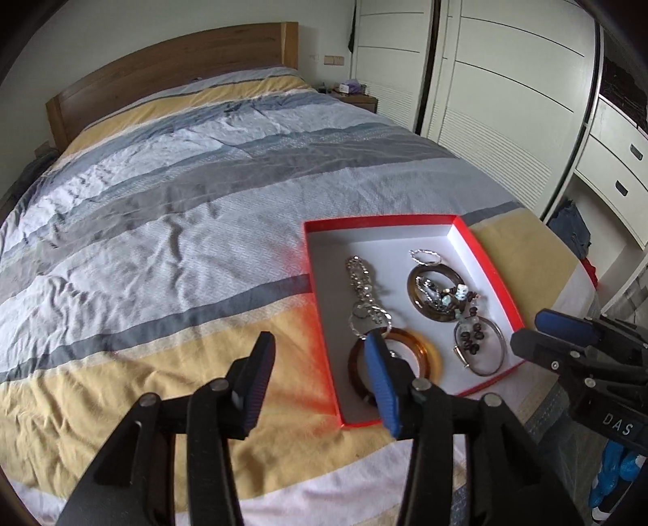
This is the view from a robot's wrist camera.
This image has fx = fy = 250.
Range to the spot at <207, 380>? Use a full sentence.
The range from the camera to the spot at <207, 380> is 7 inches.
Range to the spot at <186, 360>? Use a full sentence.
The range from the camera to the spot at <186, 360> is 8 inches.
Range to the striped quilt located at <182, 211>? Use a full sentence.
The range from the camera to the striped quilt located at <182, 211> is 13 inches.
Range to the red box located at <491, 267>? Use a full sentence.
The range from the camera to the red box located at <491, 267> is 9 inches.
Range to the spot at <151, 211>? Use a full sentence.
The range from the camera to the spot at <151, 211> is 13 inches.
